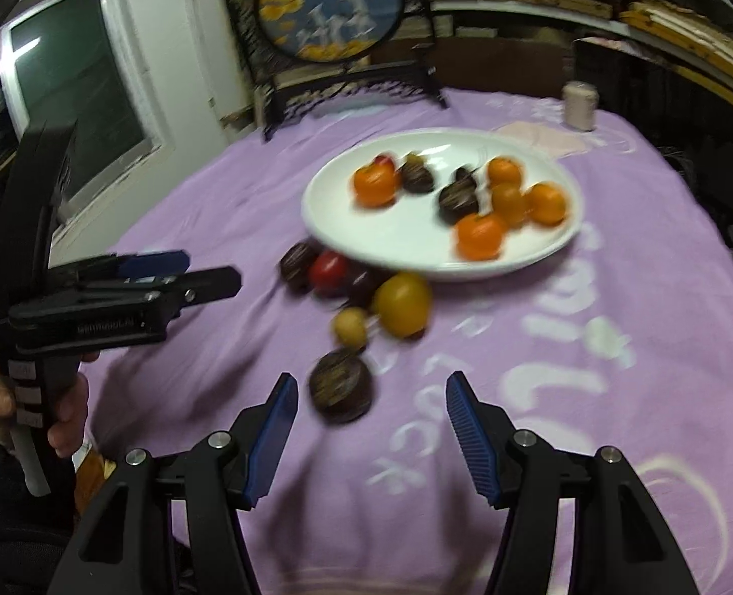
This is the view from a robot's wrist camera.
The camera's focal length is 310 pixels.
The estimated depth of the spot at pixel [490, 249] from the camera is 20 centimeters.
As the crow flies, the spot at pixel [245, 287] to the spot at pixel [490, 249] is 20 centimeters.
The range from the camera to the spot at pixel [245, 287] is 25 centimeters.
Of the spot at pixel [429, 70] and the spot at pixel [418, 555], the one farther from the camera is the spot at pixel [429, 70].
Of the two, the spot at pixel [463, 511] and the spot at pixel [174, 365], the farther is the spot at pixel [174, 365].
